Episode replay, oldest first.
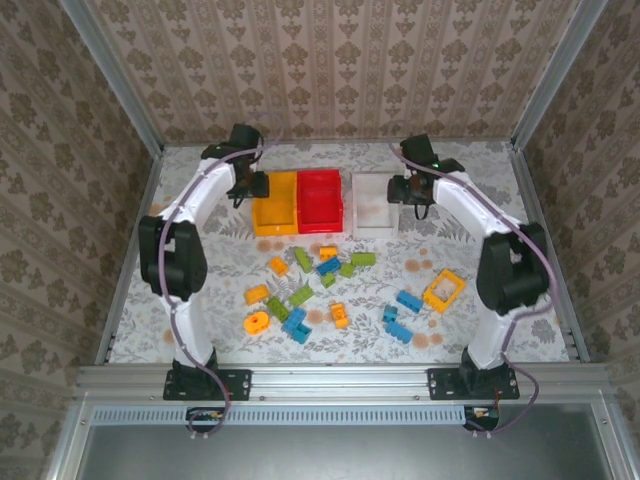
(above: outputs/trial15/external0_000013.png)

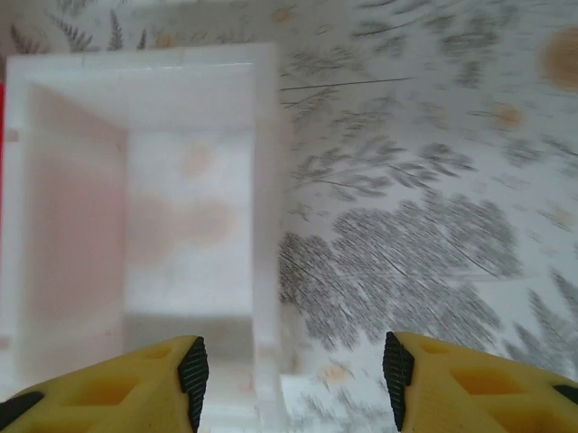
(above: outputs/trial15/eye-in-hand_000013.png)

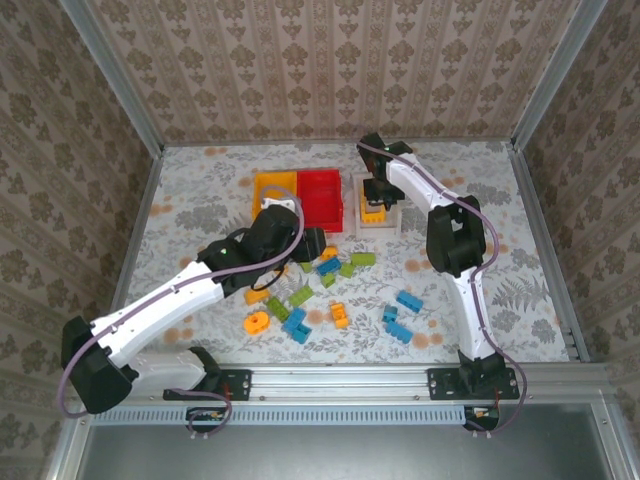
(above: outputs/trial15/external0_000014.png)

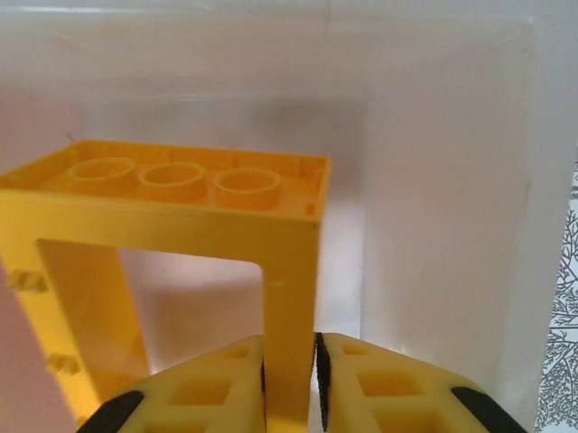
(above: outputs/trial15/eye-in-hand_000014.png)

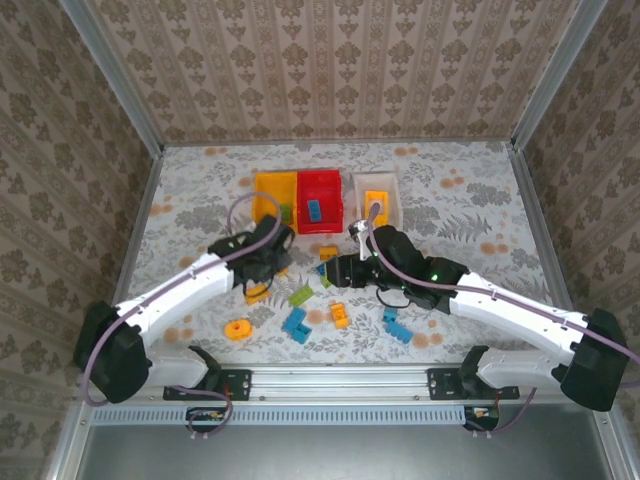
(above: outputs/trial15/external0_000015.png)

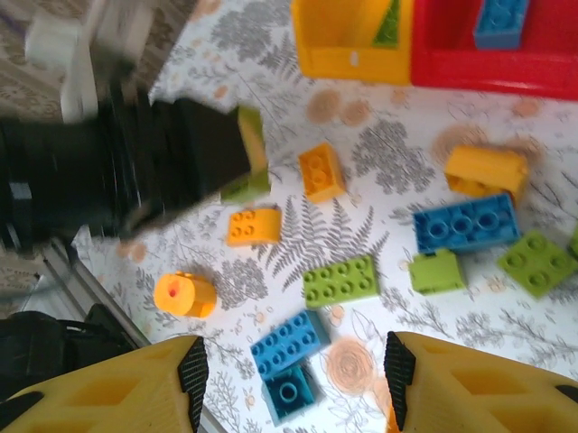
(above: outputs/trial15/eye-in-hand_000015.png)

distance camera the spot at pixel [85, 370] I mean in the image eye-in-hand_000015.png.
The distance between the lens and the spot at pixel [85, 370] is 2.8 inches.
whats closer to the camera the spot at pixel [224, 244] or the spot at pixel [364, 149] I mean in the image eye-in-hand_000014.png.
Weighing the spot at pixel [224, 244] against the spot at pixel [364, 149] for camera distance, the nearer is the spot at pixel [224, 244].
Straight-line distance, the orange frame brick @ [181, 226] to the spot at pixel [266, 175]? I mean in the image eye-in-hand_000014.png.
As the crow flies, the orange frame brick @ [181, 226] to the spot at pixel [266, 175] is 0.9 inches.
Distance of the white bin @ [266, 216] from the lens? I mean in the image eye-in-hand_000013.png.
The distance from the camera to the white bin @ [266, 216] is 5.6 inches.
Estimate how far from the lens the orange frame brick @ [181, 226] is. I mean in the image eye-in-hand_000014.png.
From where the picture was taken, the orange frame brick @ [181, 226] is about 2.4 inches away.
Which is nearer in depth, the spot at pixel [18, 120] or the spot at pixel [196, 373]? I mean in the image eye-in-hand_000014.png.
Between the spot at pixel [18, 120] and the spot at pixel [196, 373], the lens is nearest to the spot at pixel [196, 373].
